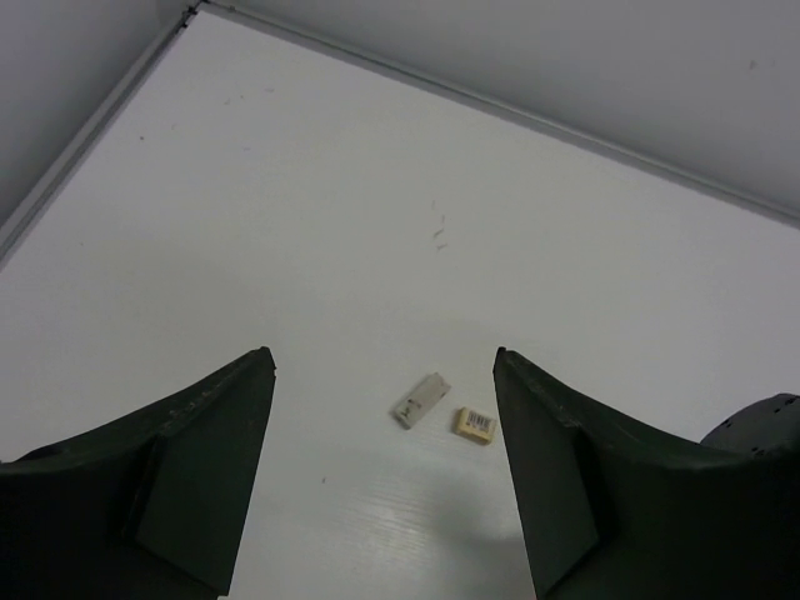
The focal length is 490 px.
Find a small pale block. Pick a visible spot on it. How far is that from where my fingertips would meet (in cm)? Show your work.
Where the fingertips would meet: at (382, 362), depth ≈ 14.9 cm
Small pale block: at (431, 388), depth ≈ 43.0 cm
Ahead = object depth - fingertip depth = 43.0 - 14.9 = 28.1 cm
Right of the fingertips ≈ 3.1 cm
Down from the fingertips ≈ 5.8 cm
Distance = √(ahead² + right² + down²) = √(28.1² + 3.1² + 5.8²) = 28.9 cm
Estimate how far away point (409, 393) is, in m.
0.433
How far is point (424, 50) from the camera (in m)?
0.656
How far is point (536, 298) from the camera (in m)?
0.515
